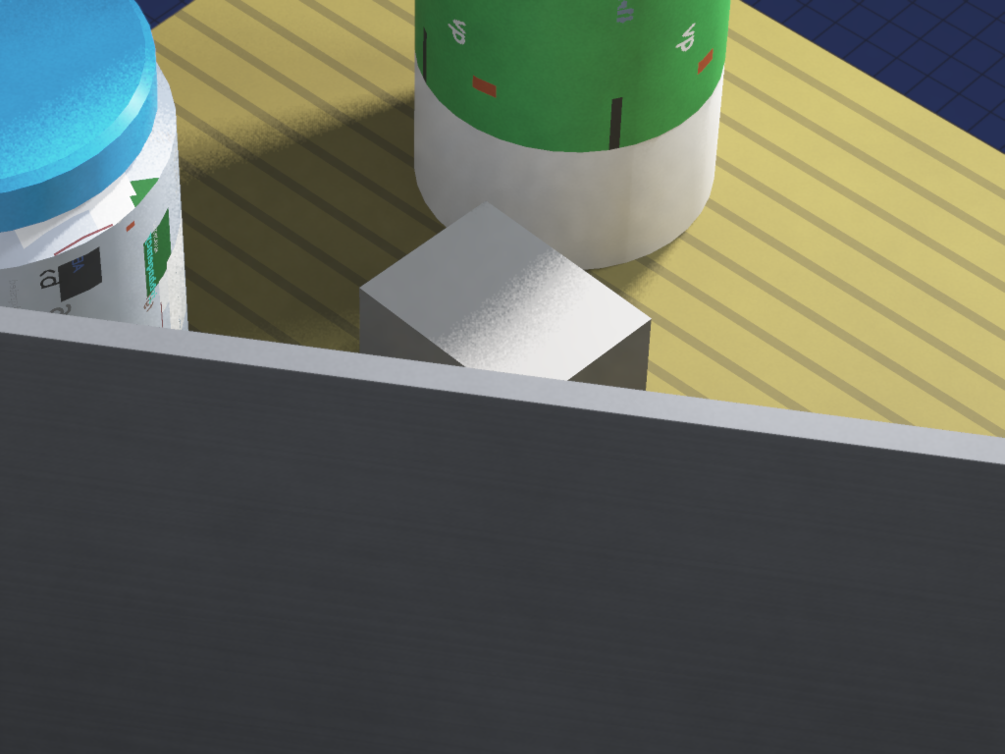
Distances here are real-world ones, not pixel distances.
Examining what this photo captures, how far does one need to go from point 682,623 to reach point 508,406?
0.056 metres

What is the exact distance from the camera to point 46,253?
747 millimetres

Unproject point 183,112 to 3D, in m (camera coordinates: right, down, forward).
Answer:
(-0.082, -0.068, 0.931)

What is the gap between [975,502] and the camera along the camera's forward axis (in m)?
0.568

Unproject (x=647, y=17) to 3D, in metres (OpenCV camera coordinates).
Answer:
(0.033, -0.083, 0.840)

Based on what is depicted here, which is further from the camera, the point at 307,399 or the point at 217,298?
the point at 217,298

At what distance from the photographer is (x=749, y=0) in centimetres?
205.3

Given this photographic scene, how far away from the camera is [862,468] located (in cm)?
56.6

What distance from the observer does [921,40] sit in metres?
2.034

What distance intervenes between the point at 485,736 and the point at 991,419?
268 millimetres

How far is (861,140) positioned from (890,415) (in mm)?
95

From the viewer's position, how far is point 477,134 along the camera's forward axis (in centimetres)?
87.2

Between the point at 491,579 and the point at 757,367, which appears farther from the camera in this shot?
the point at 757,367

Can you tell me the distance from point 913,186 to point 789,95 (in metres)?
0.044

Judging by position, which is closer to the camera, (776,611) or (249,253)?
(776,611)

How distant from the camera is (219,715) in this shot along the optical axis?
2.094ft

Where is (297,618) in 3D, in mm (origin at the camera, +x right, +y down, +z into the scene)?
(-35, 41, 615)

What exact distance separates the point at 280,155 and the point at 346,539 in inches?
13.18

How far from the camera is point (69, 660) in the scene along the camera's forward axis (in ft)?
2.079

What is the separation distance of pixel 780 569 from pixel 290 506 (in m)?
0.080

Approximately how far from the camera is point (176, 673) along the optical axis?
63.1cm
